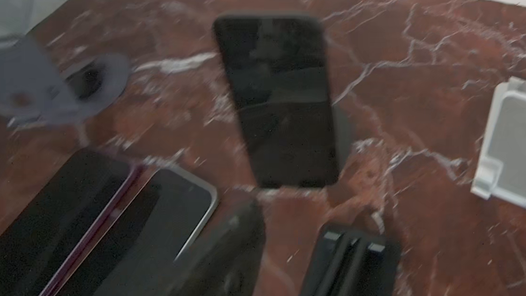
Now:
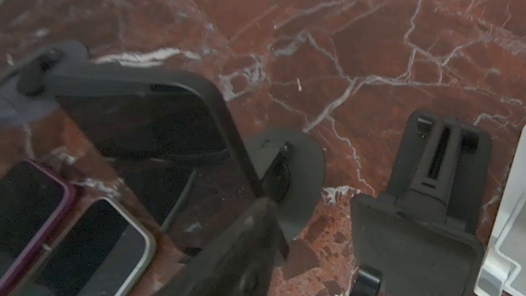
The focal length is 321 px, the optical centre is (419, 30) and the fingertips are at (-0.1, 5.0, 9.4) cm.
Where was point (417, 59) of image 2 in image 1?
[414, 47]
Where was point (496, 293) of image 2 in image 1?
[486, 192]
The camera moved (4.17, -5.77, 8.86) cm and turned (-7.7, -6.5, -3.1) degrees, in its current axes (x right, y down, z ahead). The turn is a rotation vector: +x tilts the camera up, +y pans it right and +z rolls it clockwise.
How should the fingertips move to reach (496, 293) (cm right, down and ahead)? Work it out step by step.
In image 1: (486, 192)
Lens distortion: small
Corrected for the turn = (486, 192) rotated by (7.7, 6.5, 3.1) degrees = (512, 149)
Parallax in y = 149 − 293 = -144 px
Pixels from centre = 149 − 30 = 119 px
Depth = (focal length × move down − pixels from centre × move ahead) / parallax = (321 × (-5.77) − 119 × 8.86) / (-144) = (-1852.17 − 1054.34) / (-144) = -2906.51 / (-144) = 20.2 cm
Right of the camera ≈ 4.9 cm
Down from the camera ≈ 15.6 cm
From the fingertips = (right, down, depth) − fingertips = (4.9, 15.6, 20.2) − (-0.1, 5.0, 9.4) = (5.0, 10.6, 10.8) cm
Is that point where the fingertips would close? no
